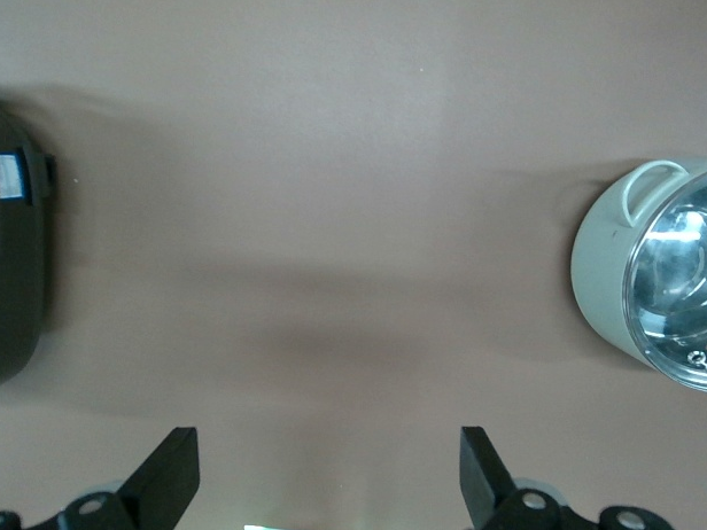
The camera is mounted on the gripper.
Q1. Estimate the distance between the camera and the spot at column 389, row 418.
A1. 60.9 centimetres

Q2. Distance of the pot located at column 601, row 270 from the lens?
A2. 48.5 centimetres

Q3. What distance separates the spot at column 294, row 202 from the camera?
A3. 55.2 centimetres

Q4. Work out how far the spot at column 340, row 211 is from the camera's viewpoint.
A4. 55.4 centimetres

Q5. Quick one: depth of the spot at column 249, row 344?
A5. 58.9 centimetres

